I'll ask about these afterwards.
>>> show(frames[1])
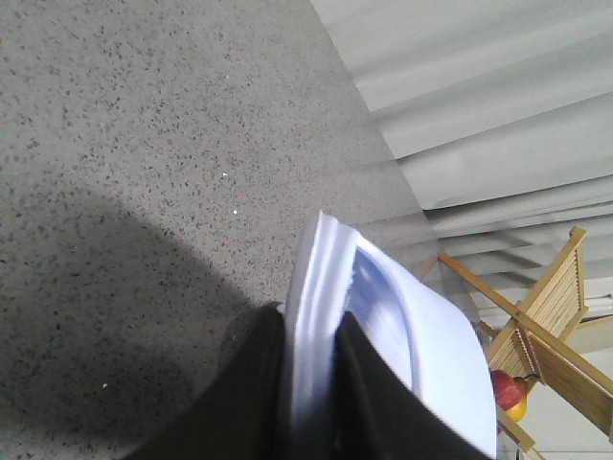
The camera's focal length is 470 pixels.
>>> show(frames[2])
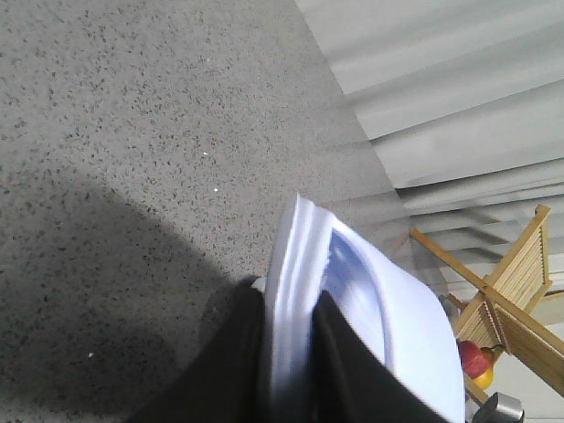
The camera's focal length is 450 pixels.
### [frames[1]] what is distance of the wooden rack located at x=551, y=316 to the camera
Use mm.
1057

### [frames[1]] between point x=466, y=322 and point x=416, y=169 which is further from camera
point x=416, y=169

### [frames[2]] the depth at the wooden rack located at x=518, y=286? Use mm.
1051

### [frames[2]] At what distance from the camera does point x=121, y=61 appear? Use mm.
263

